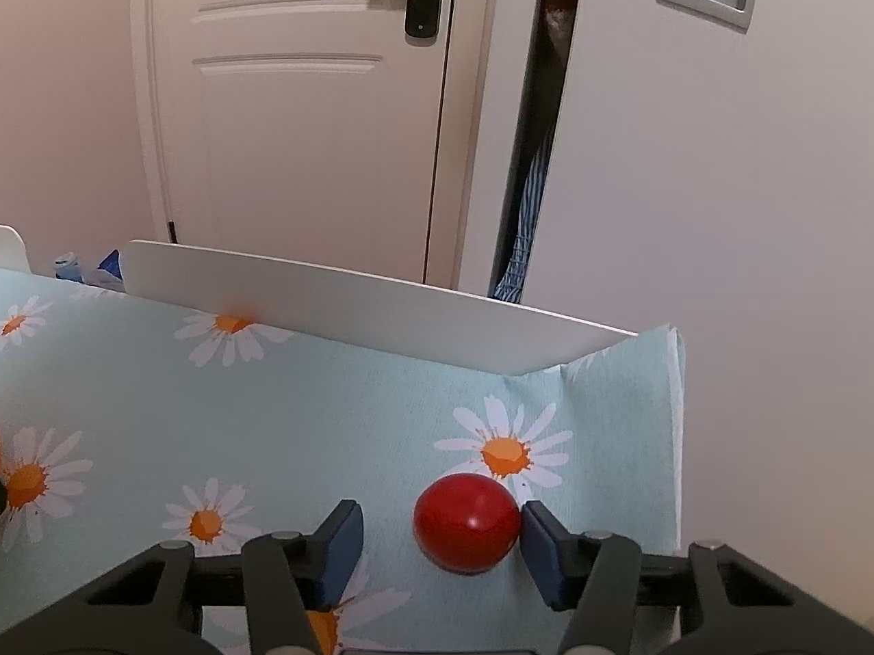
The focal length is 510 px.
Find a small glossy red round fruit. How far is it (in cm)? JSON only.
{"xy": [466, 524], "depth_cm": 15.0}
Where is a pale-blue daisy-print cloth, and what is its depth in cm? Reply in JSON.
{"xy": [139, 416], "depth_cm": 19.3}
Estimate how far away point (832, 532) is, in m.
0.361
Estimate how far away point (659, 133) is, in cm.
20.4
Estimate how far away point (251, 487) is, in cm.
17.6
